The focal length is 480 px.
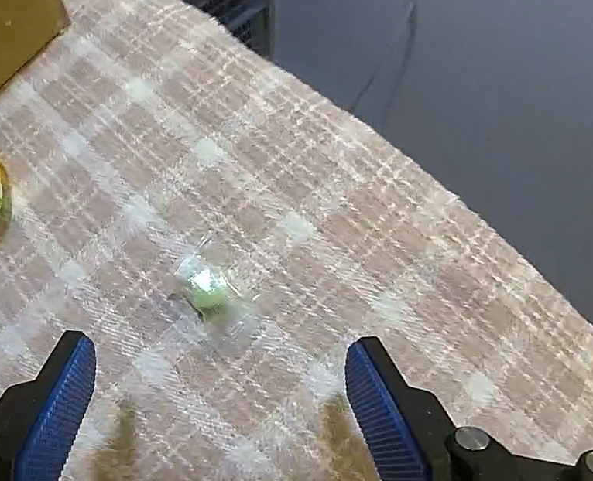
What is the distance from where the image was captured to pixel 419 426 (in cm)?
8.4

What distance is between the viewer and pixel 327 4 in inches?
26.70

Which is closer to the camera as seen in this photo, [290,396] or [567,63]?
[290,396]

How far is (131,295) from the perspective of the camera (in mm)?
170

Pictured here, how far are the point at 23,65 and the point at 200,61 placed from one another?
0.094 meters

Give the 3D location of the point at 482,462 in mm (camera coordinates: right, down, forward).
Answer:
(34, 39, 73)

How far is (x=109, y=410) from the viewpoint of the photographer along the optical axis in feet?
0.510

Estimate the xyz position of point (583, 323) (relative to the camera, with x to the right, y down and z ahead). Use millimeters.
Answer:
(128, 37, 180)

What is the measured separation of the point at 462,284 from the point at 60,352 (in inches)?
5.77

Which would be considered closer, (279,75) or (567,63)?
(279,75)

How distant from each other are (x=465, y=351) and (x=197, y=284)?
0.345 feet

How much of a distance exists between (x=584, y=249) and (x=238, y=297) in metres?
0.686

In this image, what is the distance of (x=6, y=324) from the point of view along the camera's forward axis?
0.528ft

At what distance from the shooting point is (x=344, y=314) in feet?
0.574

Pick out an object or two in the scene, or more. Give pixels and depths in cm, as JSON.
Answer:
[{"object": "small green candy", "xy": [210, 291], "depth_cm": 16.5}, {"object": "plaid cloth", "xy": [291, 213], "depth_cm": 18.6}]

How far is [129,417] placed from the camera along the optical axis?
156 mm

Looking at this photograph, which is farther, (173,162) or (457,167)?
(457,167)

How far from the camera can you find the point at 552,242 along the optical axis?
70.9cm
